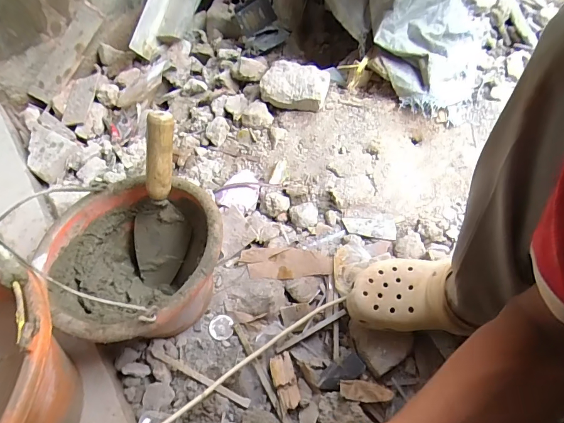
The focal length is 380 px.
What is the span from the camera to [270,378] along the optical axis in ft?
1.845

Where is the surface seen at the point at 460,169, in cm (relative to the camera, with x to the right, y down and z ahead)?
(34.2, -8.1, 73.6)

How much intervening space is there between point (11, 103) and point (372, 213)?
0.952 metres

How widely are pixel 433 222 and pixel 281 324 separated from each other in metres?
0.321

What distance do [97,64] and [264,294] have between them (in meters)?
0.811

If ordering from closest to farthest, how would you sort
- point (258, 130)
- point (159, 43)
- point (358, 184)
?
1. point (358, 184)
2. point (258, 130)
3. point (159, 43)

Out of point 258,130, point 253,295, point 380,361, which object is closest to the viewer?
point 380,361

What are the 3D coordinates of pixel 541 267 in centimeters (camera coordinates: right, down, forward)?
(19.2, 4.2, 28.5)

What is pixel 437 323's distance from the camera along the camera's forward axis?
0.523 m

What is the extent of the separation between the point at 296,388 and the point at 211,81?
720 millimetres

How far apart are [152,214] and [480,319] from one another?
0.488m

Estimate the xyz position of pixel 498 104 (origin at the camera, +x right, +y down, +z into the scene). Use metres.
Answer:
(0.453, -0.224, 0.805)

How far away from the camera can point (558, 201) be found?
25.9 centimetres

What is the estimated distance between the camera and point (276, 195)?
72.7 cm

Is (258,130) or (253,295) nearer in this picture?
(253,295)

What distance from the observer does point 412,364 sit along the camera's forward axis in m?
0.558

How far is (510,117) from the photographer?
317mm

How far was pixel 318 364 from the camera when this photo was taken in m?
0.572

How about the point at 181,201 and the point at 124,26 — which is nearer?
the point at 181,201

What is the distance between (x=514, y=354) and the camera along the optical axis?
302 mm

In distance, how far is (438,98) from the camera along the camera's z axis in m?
0.765

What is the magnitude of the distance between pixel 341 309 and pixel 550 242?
14.59 inches

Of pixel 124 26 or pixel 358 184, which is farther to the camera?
pixel 124 26
